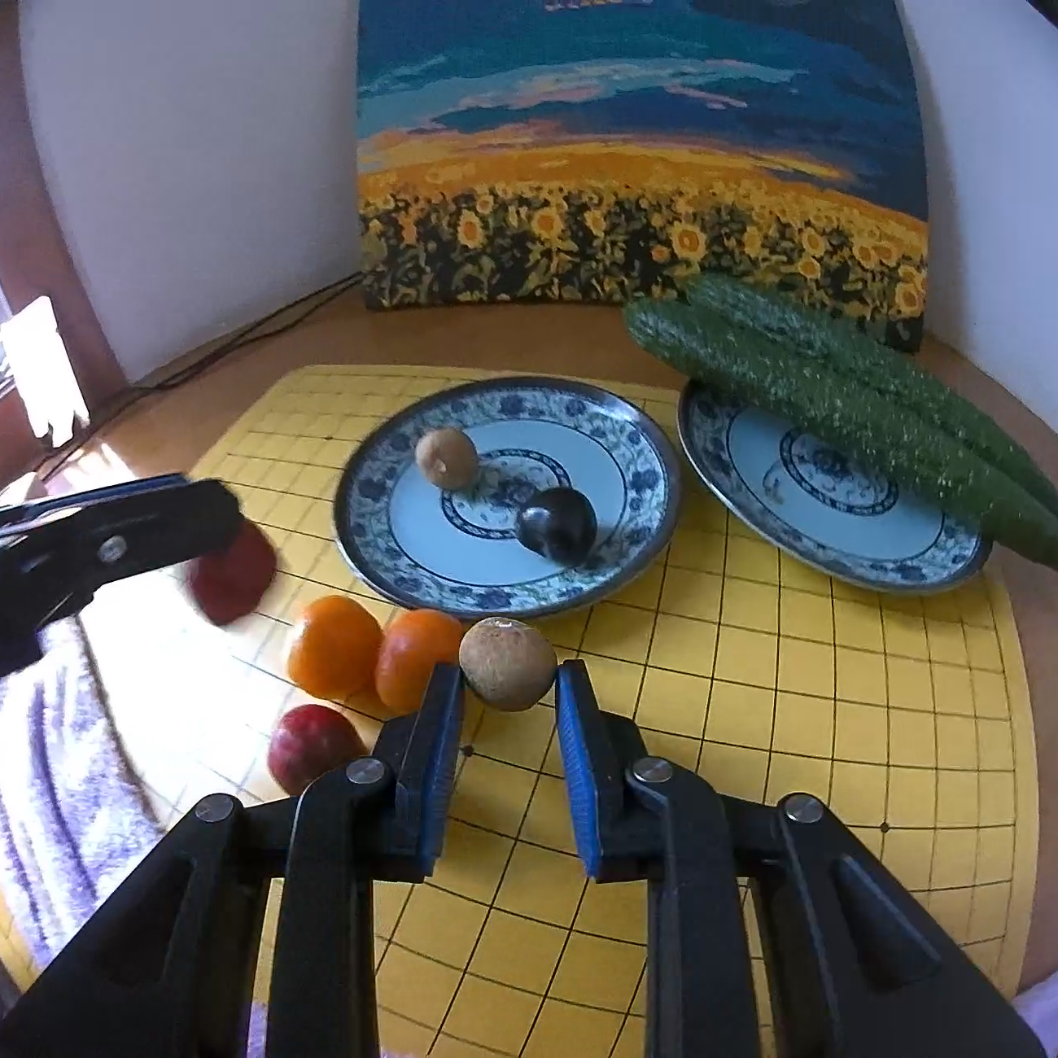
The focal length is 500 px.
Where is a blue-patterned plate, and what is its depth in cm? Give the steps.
Position in the image: (431, 548)
Endpoints: (335, 500), (679, 495)
Size in pixels = √((679 − 335)² + (500 − 495)²) = 344 px
Physical size ≈ 14.5 cm
Depth = focal length × physical size ÷ size in pixels = 500 × 14.5 ÷ 344 = 21.1 cm
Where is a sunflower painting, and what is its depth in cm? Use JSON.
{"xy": [544, 148], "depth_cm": 29.9}
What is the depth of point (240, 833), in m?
0.06
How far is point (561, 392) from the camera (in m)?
0.25
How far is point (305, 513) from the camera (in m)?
0.23
